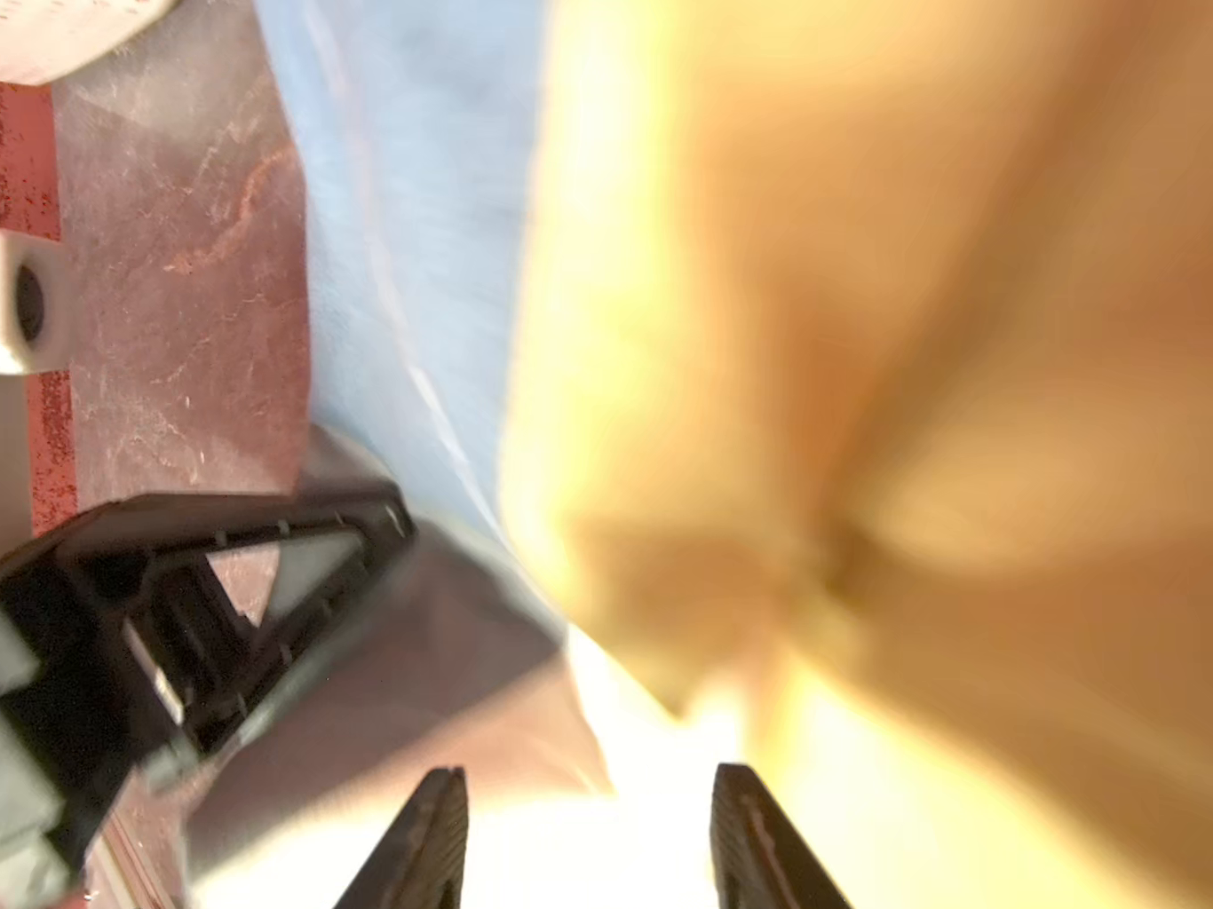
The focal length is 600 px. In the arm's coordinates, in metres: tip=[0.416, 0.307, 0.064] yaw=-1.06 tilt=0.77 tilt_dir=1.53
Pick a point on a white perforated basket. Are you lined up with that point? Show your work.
White perforated basket: pixel (13, 7)
Where the gripper would land if it went straight down: (721, 698)
Error right in the image ≈ -0.286 m
Error up in the image ≈ 0.210 m
Image right, in the arm's axes = (cos(yaw), sin(yaw)) = (cos(-1.06), sin(-1.06)) = (0.489, -0.872)
Image up, in the arm's axes = (-sin(yaw), cos(yaw)) = (0.872, 0.489)
Move = error right * image right + error up * image up = -0.286 * (0.489, -0.872) + 0.210 * (0.872, 0.489) = (0.043, 0.352) m
New position = tip + move = (0.416, 0.307) + (0.043, 0.352) = (0.459, 0.659) m
Length of the move = sqrt(0.043^2 + 0.352^2) = 0.355 m
Lined up (within 0.02 m)? 0.355 >= 0.02, so no
